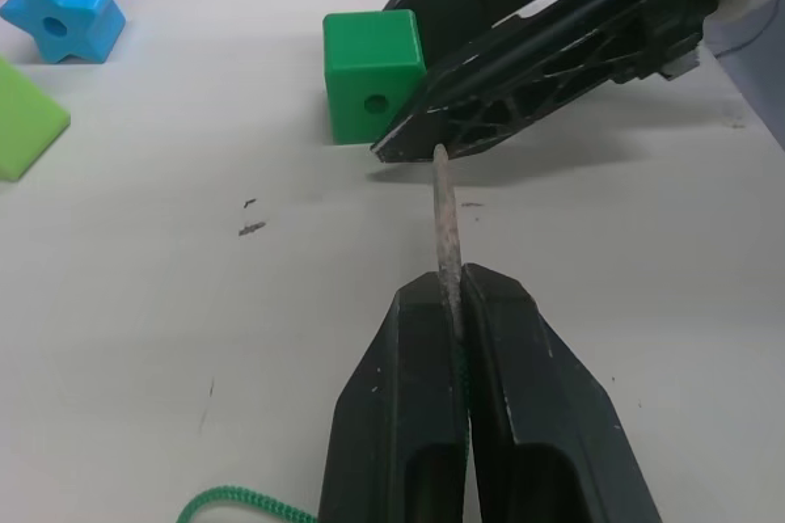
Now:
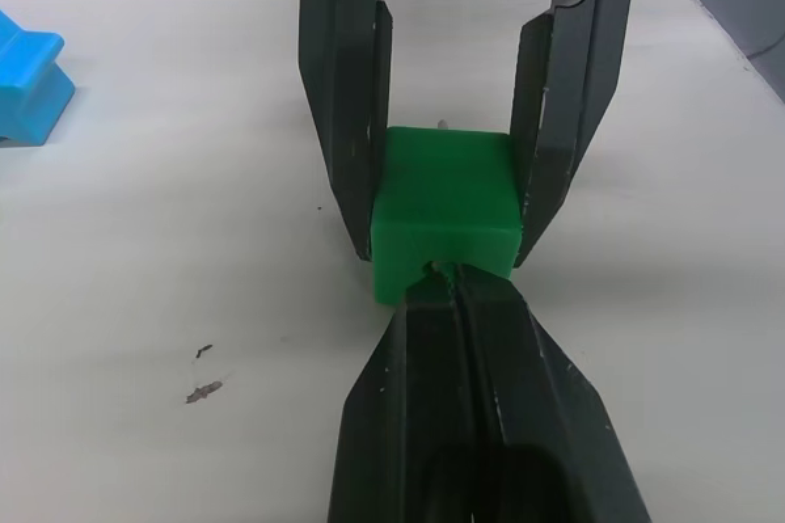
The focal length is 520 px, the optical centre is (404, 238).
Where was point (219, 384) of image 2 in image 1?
[263, 224]
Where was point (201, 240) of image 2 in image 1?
[242, 131]
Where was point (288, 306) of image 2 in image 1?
[314, 174]
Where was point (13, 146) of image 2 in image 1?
[78, 63]
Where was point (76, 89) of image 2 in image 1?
[127, 22]
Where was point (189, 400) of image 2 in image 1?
[241, 233]
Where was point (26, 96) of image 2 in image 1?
[96, 18]
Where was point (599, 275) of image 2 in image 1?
[552, 158]
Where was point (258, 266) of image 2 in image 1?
[289, 148]
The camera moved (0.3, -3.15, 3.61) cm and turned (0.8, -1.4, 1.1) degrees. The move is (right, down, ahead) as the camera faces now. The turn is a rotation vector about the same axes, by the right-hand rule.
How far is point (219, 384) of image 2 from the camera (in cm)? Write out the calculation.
In image 1: (263, 224)
Lens distortion: small
With the camera's turn undone = (263, 224) rotated by (-0.8, 1.4, -1.1) degrees = (276, 234)
Shift in y = 234 - 384 = -150 px
Pixels from centre = 234 - 238 = -4 px
Depth = (focal length * move down - pixels from centre * move ahead) / shift = (520 * (-3.15) - (-4) * 3.61) / (-150) = (-1638 - (-14.44)) / (-150) = -1623.56 / (-150) = 10.8 cm
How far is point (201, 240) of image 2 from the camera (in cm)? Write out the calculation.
In image 1: (242, 131)
Lens distortion: small
With the camera's turn undone = (242, 131) rotated by (-0.8, 1.4, -1.1) degrees = (254, 142)
Shift in y = 142 - 240 = -98 px
Pixels from centre = 142 - 238 = -96 px
Depth = (focal length * move down - pixels from centre * move ahead) / shift = (520 * (-3.15) - (-96) * 3.61) / (-98) = (-1638 - (-346.56)) / (-98) = -1291.44 / (-98) = 13.2 cm
